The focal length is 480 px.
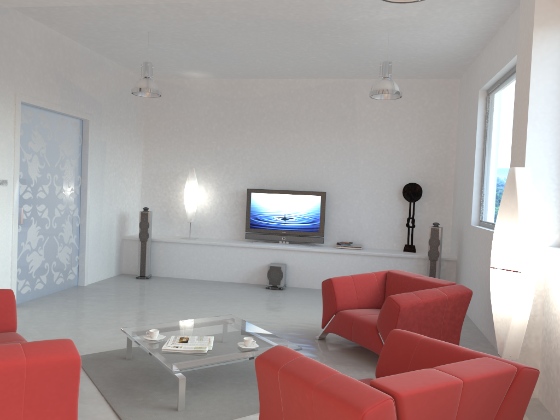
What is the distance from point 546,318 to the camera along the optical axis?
371 cm

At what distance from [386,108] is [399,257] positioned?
8.27 feet

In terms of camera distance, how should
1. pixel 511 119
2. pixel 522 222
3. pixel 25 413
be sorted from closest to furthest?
pixel 25 413 → pixel 522 222 → pixel 511 119

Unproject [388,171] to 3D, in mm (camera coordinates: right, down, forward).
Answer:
(1828, -640, 8165)

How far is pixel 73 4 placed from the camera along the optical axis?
15.8ft

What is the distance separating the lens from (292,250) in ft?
25.7

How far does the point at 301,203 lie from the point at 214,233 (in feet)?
5.66

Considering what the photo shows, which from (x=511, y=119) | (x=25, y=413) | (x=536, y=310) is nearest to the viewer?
(x=25, y=413)

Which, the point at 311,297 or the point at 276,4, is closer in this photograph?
the point at 276,4

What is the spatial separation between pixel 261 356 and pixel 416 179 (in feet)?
20.0

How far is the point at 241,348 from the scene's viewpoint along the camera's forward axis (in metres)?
3.80

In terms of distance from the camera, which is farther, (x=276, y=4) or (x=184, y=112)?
(x=184, y=112)

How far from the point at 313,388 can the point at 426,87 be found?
22.6 feet

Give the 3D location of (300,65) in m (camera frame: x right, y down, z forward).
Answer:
(0.32, -2.23, 7.49)

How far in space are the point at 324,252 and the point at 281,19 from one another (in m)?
3.66

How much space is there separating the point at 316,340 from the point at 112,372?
208cm

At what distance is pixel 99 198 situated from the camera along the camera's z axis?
756 centimetres

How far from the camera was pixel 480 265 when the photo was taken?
232 inches

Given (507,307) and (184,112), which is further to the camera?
(184,112)

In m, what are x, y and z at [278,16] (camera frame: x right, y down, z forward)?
(-0.02, -2.17, 5.44)

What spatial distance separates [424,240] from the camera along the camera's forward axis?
8.09 metres

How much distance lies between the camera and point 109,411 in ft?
10.7

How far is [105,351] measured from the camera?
439 cm
